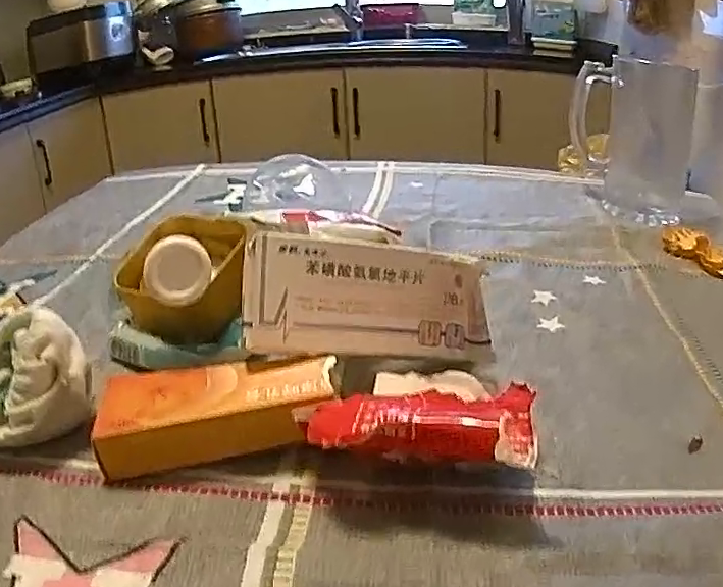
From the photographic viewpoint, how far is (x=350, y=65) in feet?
5.253

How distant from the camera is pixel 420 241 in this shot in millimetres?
472

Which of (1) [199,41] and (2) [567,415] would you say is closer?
(2) [567,415]

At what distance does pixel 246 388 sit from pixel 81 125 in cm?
164.9

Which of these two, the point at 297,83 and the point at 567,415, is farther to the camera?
the point at 297,83

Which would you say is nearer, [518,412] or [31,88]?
[518,412]

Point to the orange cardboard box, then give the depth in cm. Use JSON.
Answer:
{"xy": [206, 416], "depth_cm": 23.4}

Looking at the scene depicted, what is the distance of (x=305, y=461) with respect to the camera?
0.809 feet

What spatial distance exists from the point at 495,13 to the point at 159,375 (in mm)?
2059

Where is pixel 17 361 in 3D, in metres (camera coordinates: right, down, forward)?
(-0.151, 0.024, 0.245)

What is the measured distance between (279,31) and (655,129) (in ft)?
6.157

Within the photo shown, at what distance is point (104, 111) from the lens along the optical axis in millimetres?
1720

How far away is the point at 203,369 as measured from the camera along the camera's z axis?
10.72 inches

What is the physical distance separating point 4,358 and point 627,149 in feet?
1.718

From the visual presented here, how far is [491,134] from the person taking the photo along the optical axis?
1.613 meters

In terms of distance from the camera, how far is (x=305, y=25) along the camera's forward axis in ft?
6.913

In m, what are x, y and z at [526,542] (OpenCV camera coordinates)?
(0.060, 0.086, 0.203)

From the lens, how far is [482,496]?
0.226 metres
